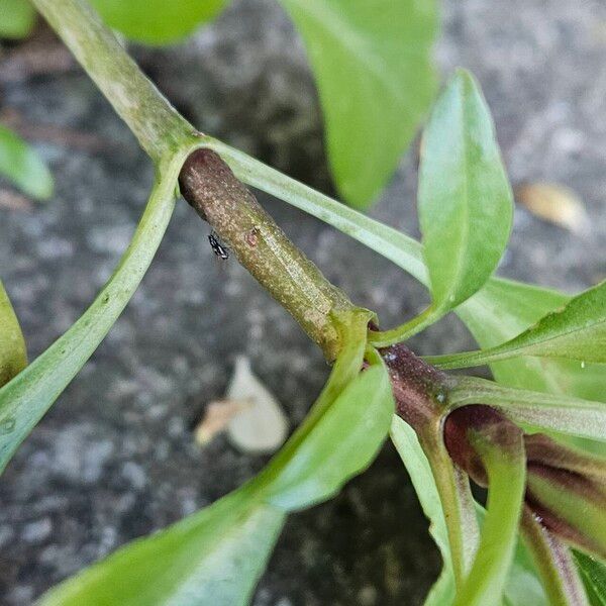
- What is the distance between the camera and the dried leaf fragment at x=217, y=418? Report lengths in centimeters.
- approx. 17.3 centimeters
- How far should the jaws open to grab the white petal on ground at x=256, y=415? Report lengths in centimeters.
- approx. 0.8 centimeters
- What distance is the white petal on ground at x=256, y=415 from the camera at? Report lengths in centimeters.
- approx. 17.5 centimeters
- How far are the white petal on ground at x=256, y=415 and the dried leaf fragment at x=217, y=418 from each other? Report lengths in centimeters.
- approx. 0.6 centimeters
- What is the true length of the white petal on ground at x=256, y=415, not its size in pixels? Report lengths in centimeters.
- approx. 1.5 centimeters
